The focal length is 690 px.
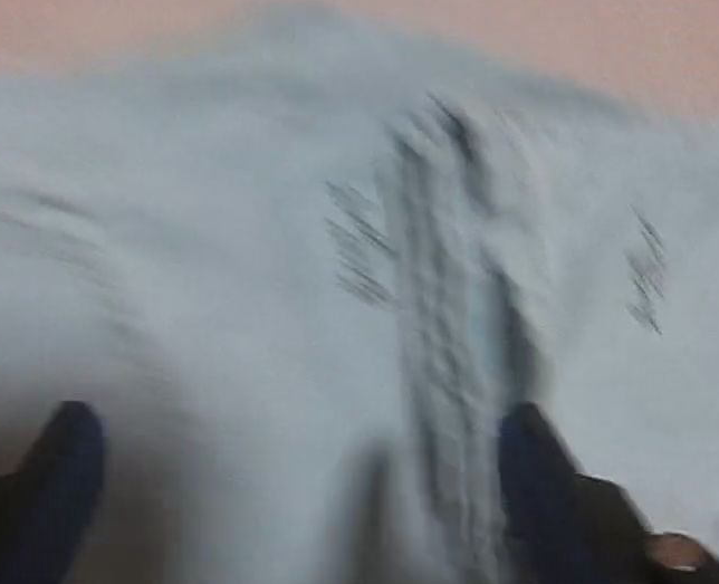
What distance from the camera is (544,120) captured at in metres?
0.212

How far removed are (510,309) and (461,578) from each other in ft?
0.225

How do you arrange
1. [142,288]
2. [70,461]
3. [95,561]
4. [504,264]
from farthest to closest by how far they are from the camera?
[504,264] → [142,288] → [95,561] → [70,461]

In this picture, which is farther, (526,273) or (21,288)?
(526,273)

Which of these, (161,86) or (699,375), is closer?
(161,86)

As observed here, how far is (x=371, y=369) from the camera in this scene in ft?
0.527

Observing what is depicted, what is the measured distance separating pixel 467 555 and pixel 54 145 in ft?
0.448

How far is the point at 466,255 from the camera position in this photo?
18.3 cm

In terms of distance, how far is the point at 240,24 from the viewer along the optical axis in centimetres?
18.3

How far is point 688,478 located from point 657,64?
0.171 m

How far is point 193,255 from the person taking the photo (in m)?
0.153

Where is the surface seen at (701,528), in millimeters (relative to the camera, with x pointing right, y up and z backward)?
(106, -74, -184)

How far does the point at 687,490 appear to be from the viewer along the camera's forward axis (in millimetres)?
188

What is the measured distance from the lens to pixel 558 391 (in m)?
0.181

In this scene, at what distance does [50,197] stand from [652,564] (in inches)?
5.37

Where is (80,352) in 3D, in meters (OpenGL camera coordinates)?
(-0.057, -0.013, -0.134)

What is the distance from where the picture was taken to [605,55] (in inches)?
9.77

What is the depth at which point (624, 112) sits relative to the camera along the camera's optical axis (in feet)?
0.779

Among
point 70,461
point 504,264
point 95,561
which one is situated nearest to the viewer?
point 70,461

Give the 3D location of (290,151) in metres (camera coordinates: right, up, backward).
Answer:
(-0.017, 0.036, -0.173)

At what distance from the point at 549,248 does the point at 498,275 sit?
0.030 metres

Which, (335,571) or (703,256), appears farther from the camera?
(703,256)

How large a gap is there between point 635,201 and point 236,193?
0.139 metres
